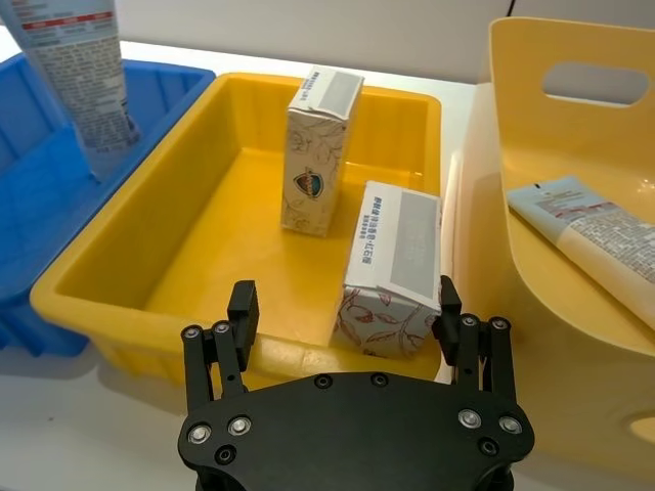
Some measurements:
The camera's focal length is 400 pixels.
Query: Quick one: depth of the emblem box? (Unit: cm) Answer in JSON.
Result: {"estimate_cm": 22.8}
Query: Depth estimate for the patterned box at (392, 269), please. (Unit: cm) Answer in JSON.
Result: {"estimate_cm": 14.1}
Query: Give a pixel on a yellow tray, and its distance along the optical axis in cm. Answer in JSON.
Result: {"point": [143, 262], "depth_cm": 23.8}
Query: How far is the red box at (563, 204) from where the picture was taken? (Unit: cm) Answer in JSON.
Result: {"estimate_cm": null}
